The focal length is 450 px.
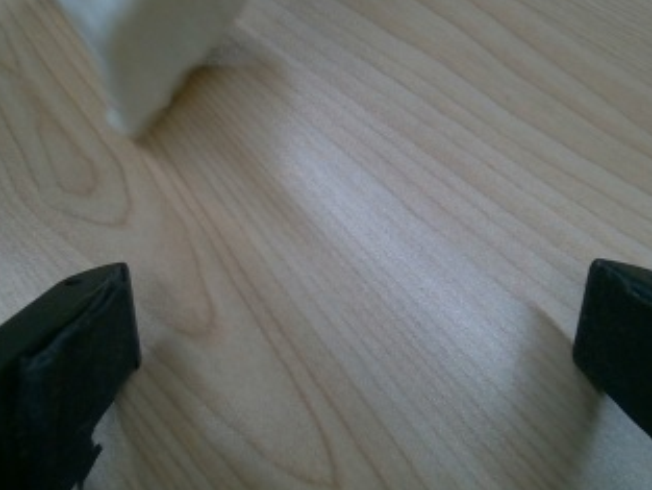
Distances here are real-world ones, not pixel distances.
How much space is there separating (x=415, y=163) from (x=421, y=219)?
17mm

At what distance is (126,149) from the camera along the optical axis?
0.390 feet

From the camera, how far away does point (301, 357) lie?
0.095 metres

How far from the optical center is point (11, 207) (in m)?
0.110

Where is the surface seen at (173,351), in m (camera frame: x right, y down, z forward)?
(-0.032, 0.023, 0.095)

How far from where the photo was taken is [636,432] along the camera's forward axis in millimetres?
91

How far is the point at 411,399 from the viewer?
92 mm

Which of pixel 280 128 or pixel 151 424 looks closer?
pixel 151 424

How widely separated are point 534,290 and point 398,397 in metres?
0.040

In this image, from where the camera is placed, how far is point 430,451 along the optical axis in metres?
0.088

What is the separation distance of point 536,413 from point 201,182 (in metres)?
0.092

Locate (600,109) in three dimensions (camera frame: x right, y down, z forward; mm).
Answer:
(78, -39, 130)

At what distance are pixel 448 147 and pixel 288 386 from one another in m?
0.075

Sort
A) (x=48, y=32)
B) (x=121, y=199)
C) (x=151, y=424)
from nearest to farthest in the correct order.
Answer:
(x=151, y=424) < (x=121, y=199) < (x=48, y=32)

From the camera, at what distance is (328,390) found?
0.093 m

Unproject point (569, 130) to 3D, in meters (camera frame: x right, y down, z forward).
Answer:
(0.067, -0.032, 0.126)

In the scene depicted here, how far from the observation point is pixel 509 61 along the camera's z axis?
5.43 inches

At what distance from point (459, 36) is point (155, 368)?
0.424 ft

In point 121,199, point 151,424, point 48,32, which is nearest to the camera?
point 151,424

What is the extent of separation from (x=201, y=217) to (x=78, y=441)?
0.059 meters

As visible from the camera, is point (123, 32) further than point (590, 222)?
No

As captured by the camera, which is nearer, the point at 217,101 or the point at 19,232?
the point at 19,232

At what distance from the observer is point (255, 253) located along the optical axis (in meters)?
0.106
